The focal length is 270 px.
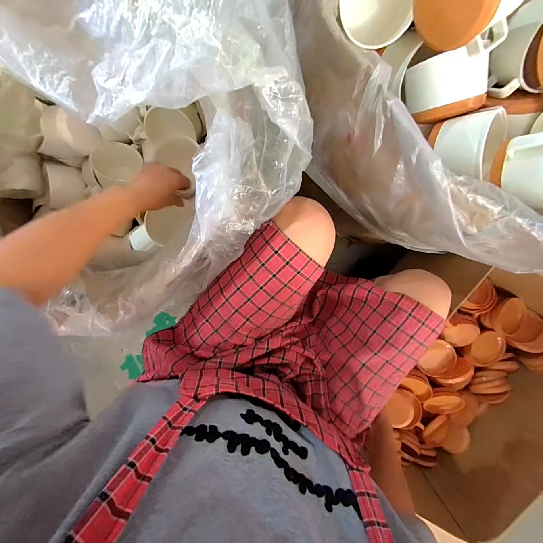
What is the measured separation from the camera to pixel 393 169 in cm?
33.9

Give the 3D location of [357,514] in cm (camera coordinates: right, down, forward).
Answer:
(8.0, 22.5, 24.7)

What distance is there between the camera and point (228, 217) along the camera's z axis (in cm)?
32.8

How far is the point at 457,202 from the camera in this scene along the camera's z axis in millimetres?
326

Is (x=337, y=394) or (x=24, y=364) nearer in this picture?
(x=24, y=364)

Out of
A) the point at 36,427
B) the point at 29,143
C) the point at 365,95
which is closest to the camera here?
the point at 36,427

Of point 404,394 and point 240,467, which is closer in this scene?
point 240,467

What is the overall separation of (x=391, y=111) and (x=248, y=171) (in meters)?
0.17

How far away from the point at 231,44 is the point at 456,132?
1.065 feet

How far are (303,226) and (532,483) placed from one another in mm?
892

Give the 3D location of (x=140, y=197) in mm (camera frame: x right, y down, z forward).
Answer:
(-206, -117, 416)

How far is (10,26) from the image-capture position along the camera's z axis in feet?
0.98

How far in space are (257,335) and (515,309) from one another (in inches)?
30.37

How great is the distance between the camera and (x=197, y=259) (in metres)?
0.35

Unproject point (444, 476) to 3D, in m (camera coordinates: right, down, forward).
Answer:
(0.492, 0.583, 0.755)

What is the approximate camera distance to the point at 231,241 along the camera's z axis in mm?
351

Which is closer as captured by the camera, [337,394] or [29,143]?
[337,394]

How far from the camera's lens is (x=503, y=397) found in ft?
2.56

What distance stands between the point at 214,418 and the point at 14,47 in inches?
18.06

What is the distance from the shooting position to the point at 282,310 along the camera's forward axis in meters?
0.41

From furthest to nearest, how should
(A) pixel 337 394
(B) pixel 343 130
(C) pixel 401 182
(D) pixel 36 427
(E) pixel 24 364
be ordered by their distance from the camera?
(A) pixel 337 394
(B) pixel 343 130
(C) pixel 401 182
(E) pixel 24 364
(D) pixel 36 427

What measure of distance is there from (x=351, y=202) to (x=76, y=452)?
0.49 metres

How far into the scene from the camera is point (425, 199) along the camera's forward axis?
34.5 cm
